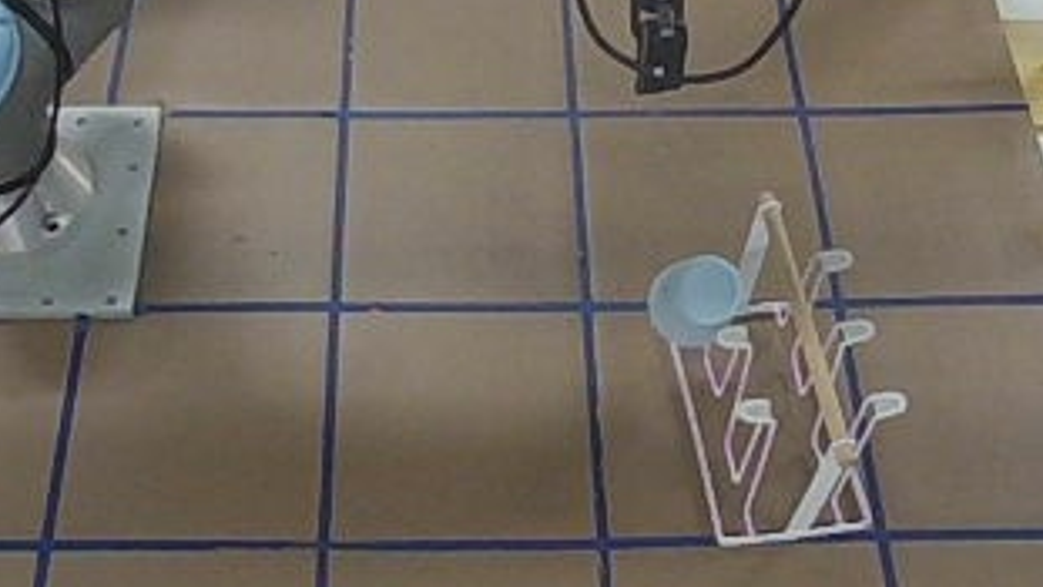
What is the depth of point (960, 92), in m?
1.303
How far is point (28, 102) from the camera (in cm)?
106.9
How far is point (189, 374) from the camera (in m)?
1.147
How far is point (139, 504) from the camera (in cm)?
108.3
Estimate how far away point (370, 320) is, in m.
1.171
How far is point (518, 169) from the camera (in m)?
1.261
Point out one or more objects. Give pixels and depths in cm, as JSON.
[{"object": "white wire cup rack", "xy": [779, 437], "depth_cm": 111.1}]
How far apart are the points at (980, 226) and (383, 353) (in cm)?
60.2
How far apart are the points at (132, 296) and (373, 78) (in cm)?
35.4
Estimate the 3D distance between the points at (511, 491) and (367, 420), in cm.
14.5
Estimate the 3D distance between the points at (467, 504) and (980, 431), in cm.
46.5
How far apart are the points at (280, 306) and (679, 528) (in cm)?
42.7
